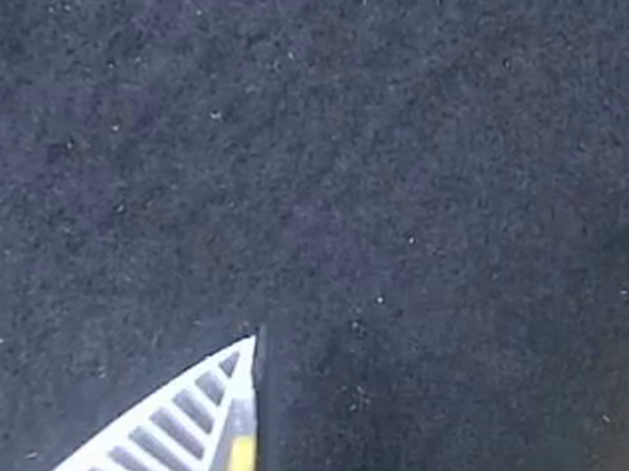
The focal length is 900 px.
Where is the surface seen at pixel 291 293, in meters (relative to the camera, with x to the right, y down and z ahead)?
(-0.004, 0.011, 0.163)

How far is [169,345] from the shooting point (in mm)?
159

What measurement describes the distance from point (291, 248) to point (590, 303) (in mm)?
59

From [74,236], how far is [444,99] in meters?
0.074

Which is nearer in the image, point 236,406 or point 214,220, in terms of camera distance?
point 236,406

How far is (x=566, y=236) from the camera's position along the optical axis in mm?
174

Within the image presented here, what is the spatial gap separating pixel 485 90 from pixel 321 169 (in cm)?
3.7

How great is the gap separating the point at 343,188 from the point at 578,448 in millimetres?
66

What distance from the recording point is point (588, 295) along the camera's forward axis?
0.566 ft

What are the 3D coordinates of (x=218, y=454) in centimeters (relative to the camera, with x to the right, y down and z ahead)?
(-1.2, 2.7, 11.3)

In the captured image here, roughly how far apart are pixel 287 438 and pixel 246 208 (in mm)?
42

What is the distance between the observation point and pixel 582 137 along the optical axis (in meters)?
0.178

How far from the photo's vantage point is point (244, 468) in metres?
0.120

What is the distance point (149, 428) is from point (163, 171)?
61 millimetres

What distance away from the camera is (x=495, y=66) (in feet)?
0.583

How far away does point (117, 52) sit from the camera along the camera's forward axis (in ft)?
0.544

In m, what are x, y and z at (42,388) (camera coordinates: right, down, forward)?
(-0.045, 0.026, 0.154)

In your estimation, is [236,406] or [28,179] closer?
[236,406]

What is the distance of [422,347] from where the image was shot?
165 millimetres

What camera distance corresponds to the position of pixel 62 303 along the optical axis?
157 millimetres
